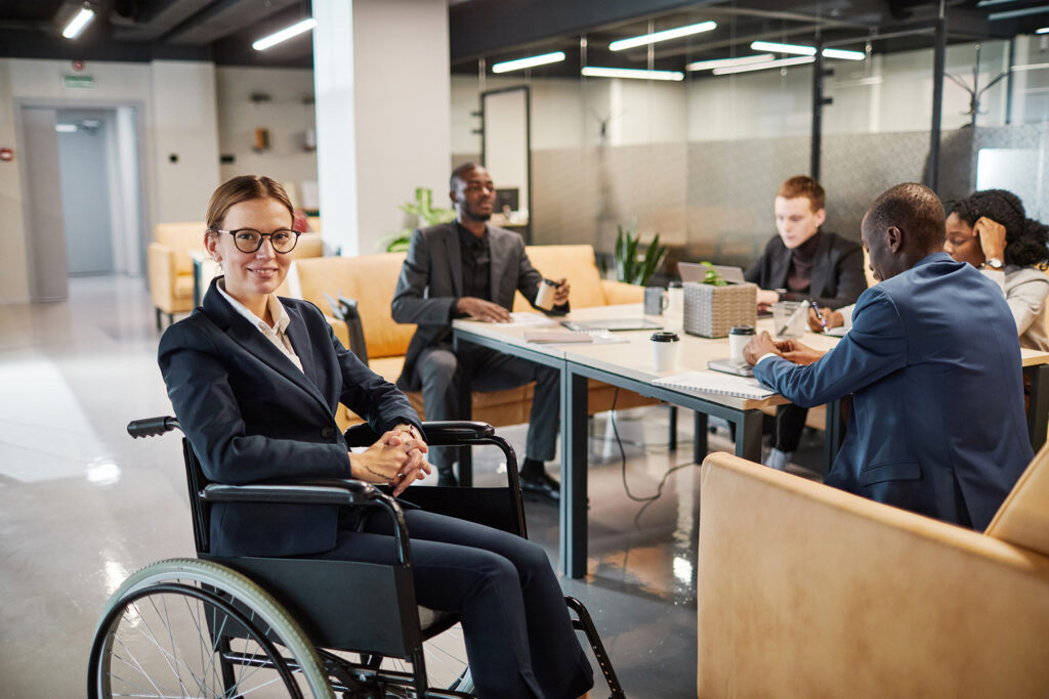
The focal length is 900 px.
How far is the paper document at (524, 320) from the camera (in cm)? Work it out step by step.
Endpoints: (500, 325), (557, 323)
Real span: about 22.8 cm
Apparent span = sqrt((557 - 500)^2 + (325 - 323)^2) = 57 px
Distance = focal length * real span / apparent span = 900 * 22.8 / 57 = 360.0 cm
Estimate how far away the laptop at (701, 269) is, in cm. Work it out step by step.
Endpoints: (677, 271), (743, 273)
Real span: about 25.8 cm
Apparent span = sqrt((743 - 677)^2 + (273 - 271)^2) = 66 px
Distance = focal length * real span / apparent span = 900 * 25.8 / 66 = 351.8 cm
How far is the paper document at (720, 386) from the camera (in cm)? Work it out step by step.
Endpoints: (655, 379), (774, 394)
Real span: about 32.6 cm
Apparent span = sqrt((774 - 655)^2 + (394 - 379)^2) = 120 px
Distance = focal length * real span / apparent span = 900 * 32.6 / 120 = 244.5 cm
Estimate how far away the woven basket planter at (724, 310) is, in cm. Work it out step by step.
Endpoints: (683, 310), (756, 310)
Real span: about 26.0 cm
Apparent span = 756 - 683 = 73 px
Distance = focal length * real span / apparent span = 900 * 26.0 / 73 = 320.5 cm
